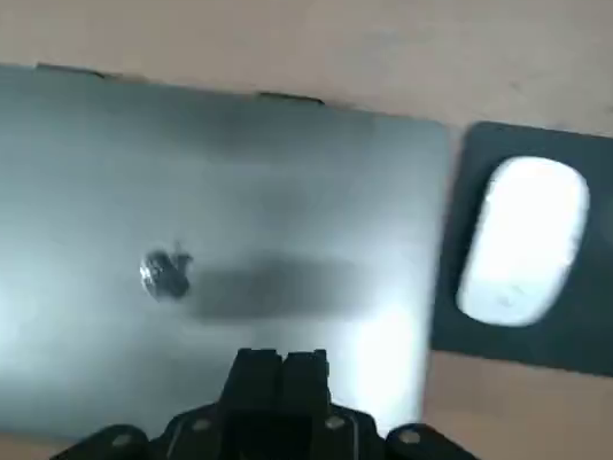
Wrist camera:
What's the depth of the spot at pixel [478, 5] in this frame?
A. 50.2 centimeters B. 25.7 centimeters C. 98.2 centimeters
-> B.
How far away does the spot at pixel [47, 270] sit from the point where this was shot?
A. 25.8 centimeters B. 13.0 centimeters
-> A.
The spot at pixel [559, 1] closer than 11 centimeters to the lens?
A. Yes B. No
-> B.
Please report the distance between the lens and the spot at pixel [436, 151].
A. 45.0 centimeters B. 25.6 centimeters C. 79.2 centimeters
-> B.
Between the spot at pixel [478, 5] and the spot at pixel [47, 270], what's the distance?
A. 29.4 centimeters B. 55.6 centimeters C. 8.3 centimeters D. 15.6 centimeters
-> A.
